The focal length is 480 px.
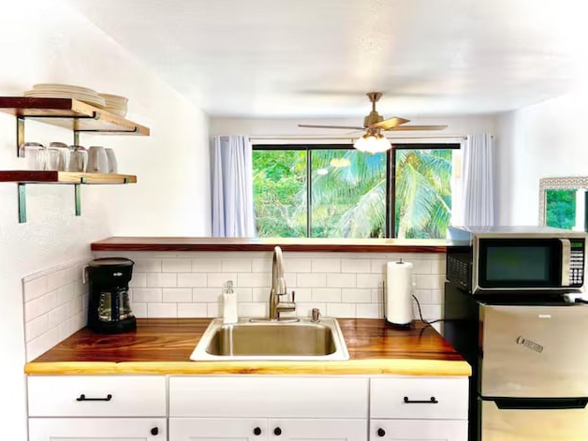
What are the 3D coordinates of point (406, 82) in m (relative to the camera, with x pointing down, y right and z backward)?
(-1.08, 0.89, -3.74)

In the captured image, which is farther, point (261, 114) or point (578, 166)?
point (261, 114)

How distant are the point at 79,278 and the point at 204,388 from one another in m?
0.78

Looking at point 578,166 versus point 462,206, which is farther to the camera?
point 462,206

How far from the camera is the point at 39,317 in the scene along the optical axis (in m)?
1.69

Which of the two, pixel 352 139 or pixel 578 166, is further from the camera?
pixel 352 139

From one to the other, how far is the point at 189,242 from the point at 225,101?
9.03ft

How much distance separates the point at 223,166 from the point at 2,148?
4.30m

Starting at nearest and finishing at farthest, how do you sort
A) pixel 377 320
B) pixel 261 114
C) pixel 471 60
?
pixel 377 320 → pixel 471 60 → pixel 261 114

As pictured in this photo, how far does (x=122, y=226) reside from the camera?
2.51 m

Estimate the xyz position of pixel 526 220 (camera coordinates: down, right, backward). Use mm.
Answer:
(0, 2458, -5018)

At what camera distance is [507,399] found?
166cm

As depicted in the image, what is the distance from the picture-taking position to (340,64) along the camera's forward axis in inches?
125

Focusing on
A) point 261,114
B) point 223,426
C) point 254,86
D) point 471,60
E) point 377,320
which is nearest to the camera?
point 223,426

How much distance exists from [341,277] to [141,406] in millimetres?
971

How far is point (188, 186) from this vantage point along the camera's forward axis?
445 centimetres

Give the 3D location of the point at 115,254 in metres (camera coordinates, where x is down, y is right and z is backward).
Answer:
(0.15, -0.80, -2.15)

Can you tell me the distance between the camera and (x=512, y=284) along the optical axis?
176cm

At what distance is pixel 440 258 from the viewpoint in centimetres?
211

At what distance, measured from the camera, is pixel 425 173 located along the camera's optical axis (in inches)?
233

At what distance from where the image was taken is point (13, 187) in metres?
1.56

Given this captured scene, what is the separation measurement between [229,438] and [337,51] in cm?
221

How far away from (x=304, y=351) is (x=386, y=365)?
0.51m
